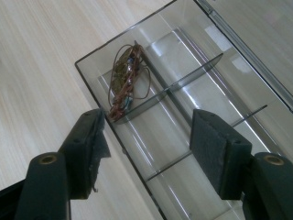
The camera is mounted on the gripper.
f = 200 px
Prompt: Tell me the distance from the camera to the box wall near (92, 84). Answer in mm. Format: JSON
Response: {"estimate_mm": 216}

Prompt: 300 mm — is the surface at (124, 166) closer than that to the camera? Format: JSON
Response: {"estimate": true}

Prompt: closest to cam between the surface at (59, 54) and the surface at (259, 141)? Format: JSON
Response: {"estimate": "surface at (259, 141)"}

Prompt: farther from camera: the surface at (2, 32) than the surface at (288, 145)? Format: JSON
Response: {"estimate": true}

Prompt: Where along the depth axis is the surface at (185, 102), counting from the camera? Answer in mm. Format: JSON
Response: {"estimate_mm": 206}

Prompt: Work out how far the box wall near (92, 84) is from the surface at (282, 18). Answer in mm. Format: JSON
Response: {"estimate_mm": 213}

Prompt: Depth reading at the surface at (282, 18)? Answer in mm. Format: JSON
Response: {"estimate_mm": 222}

